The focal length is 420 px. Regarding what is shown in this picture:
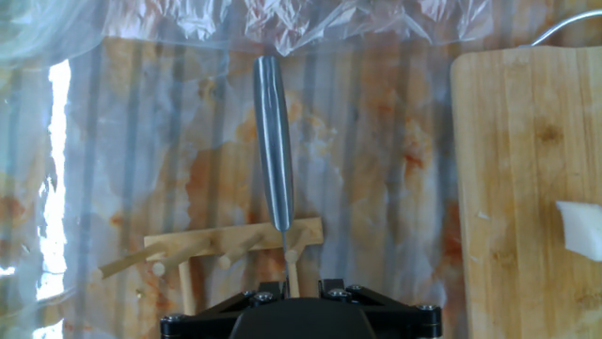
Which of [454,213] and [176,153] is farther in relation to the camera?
[176,153]

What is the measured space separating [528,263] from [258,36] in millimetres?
285

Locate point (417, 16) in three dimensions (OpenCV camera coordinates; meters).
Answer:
(0.092, -0.130, 0.349)

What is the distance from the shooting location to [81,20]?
38.3cm

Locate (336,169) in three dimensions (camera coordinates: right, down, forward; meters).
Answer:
(0.027, -0.005, 0.362)

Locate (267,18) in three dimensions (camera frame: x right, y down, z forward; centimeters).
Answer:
(-3.2, -13.3, 36.2)

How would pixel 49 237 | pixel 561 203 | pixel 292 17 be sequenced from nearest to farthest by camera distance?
pixel 561 203 → pixel 292 17 → pixel 49 237

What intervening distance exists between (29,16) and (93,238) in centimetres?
20.8

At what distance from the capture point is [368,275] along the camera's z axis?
1.179 ft

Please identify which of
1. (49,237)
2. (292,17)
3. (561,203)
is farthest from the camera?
(49,237)

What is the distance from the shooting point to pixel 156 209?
382 mm

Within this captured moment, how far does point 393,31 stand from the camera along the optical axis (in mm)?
352

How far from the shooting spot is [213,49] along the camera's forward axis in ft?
1.23

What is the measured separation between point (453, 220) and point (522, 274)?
0.06 metres

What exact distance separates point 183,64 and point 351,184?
182mm

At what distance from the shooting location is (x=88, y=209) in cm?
39.1

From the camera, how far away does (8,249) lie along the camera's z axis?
401 millimetres

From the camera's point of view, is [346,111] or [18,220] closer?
[346,111]

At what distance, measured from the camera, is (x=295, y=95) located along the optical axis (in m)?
0.37

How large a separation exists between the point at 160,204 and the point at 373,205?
18.9 centimetres

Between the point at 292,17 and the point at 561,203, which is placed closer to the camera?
the point at 561,203

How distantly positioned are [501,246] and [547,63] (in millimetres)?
144

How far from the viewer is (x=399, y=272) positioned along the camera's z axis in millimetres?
356
